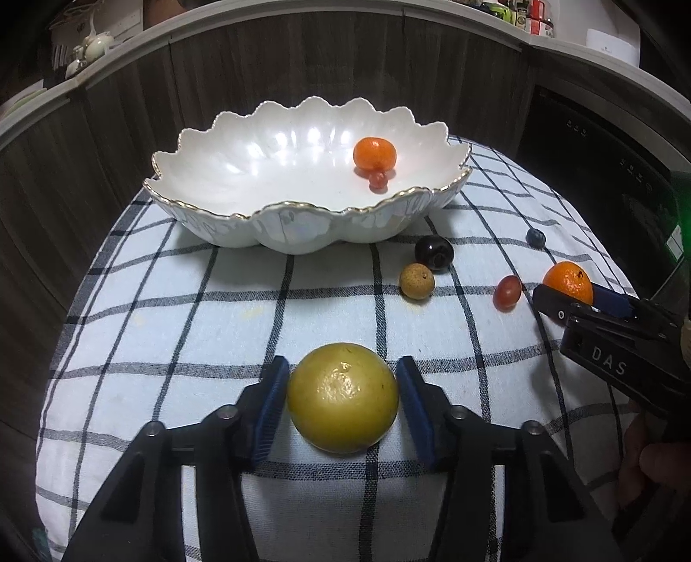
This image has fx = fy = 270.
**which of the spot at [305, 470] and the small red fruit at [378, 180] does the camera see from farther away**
small red fruit at [378, 180]

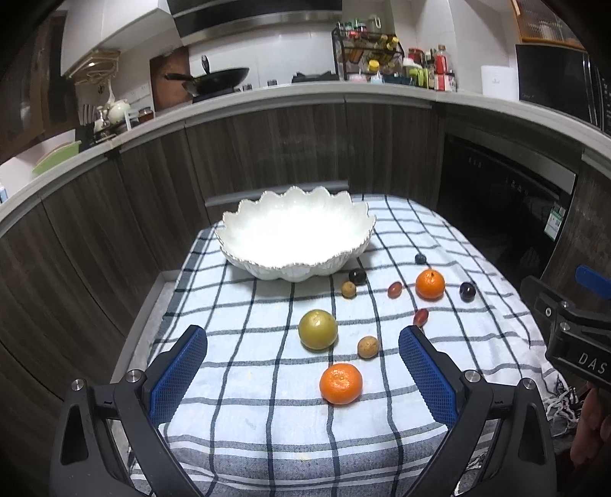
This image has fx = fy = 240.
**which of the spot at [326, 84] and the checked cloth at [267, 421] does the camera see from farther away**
spot at [326, 84]

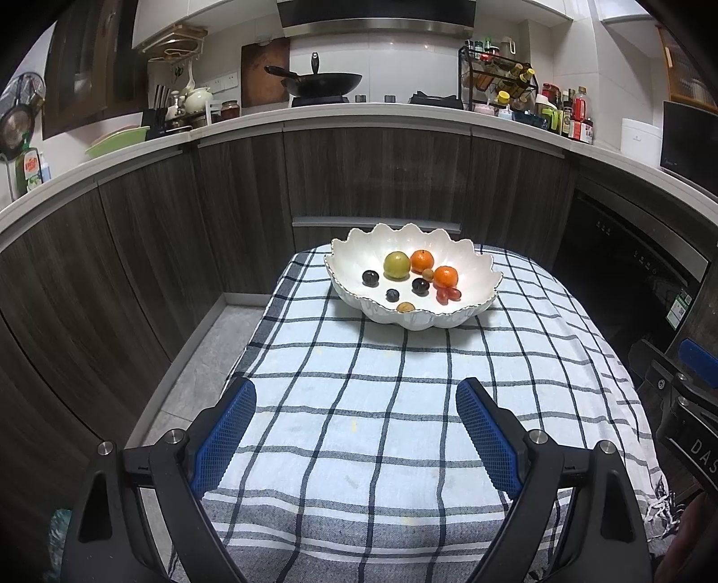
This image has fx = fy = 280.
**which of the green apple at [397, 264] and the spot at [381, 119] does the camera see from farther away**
spot at [381, 119]

